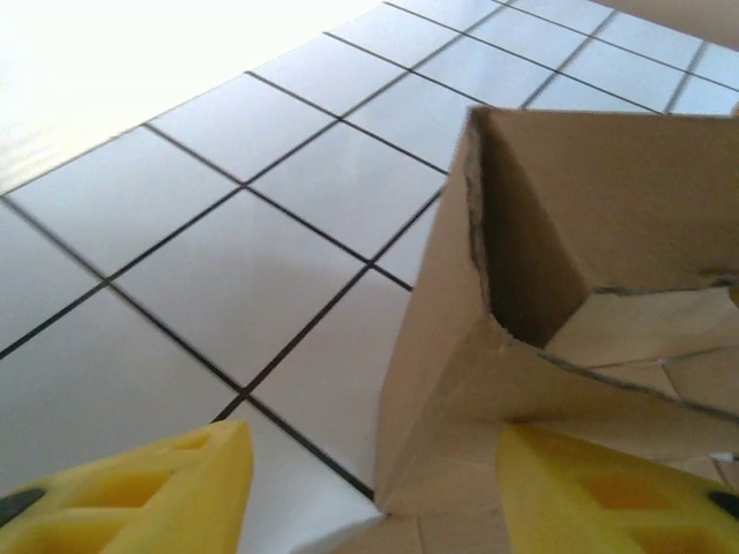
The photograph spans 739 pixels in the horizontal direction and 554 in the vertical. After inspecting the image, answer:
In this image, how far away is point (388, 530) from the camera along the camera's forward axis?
0.180m

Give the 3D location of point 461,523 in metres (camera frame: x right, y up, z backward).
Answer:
(0.038, -0.098, -0.183)

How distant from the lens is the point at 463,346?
7.3 cm

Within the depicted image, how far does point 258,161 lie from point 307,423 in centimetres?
18.3

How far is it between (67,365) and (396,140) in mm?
248

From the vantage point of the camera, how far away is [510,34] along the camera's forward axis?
0.460 metres

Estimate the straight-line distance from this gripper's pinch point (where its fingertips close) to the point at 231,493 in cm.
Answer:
2.9

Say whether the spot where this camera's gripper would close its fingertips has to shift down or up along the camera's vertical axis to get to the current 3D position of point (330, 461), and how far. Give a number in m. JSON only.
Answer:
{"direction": "down", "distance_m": 0.043}

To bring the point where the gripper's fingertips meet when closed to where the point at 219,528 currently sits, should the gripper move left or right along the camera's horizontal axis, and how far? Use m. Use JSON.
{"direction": "left", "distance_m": 0.026}

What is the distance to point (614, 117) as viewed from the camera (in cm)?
9.4

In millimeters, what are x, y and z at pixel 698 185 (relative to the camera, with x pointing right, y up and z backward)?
(60, 17, -81)

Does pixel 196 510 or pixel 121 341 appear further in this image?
pixel 121 341

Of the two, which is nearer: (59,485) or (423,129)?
(59,485)

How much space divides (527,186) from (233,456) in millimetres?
72

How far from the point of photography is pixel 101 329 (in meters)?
0.222

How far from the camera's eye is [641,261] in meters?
0.069

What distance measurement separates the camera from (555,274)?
0.237 feet

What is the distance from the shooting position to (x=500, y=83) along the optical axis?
1.310ft

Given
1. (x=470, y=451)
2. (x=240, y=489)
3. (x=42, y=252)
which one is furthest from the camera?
(x=42, y=252)

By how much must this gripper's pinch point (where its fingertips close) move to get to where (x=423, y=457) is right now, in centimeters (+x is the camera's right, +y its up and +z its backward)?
(1.3, -1.1, -2.2)

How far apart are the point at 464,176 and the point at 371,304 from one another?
16.5cm

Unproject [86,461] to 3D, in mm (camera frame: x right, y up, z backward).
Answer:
(-115, -74, -185)

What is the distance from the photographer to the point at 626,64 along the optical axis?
17.47 inches

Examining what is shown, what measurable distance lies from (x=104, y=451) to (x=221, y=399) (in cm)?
5.0

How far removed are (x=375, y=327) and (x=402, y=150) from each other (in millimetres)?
151

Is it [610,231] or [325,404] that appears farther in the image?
[325,404]

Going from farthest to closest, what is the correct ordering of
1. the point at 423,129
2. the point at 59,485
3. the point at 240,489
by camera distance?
the point at 423,129
the point at 240,489
the point at 59,485
